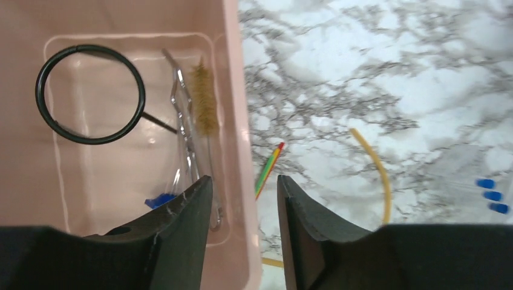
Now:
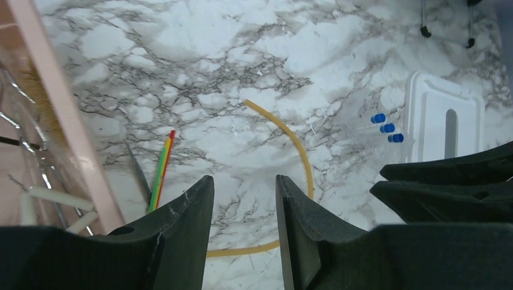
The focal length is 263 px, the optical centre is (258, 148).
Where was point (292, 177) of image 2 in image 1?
[374, 212]
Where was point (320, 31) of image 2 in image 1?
[440, 77]
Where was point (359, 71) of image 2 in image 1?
[470, 125]
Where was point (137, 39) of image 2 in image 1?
[273, 56]
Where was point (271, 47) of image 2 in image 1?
[389, 85]
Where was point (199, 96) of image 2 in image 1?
[312, 117]
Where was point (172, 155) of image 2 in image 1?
[275, 164]
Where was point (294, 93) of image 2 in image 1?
[398, 133]
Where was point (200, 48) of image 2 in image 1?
[324, 73]
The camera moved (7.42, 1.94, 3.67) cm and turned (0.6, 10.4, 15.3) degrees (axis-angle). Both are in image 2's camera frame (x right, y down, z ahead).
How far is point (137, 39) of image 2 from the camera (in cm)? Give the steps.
Match in image 1: (273, 56)
Lens distortion: small
Corrected for the turn = (273, 56) rotated by (-0.6, -10.4, -15.3) degrees = (201, 63)
Shift in x = 201 − 137 = 64 px
Pixels from centre = 201 − 258 = -57 px
Depth = (focal length × move right − pixels from centre × move ahead) ÷ shift = (263 × 7.42 − (-57) × 3.67) ÷ 64 = (1951.46 − (-209.19)) ÷ 64 = 2160.65 ÷ 64 = 33.8 cm
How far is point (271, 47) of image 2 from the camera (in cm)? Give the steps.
Match in image 1: (389, 85)
Lens distortion: small
Corrected for the turn = (389, 85) rotated by (-0.6, -10.4, -15.3) degrees = (315, 68)
Shift in x = 315 − 271 = 44 px
Pixels from centre = 315 − 258 = 57 px
Depth = (focal length × move right − pixels from centre × move ahead) ÷ shift = (263 × 7.42 − 57 × 3.67) ÷ 44 = (1951.46 − 209.19) ÷ 44 = 1742.27 ÷ 44 = 39.6 cm
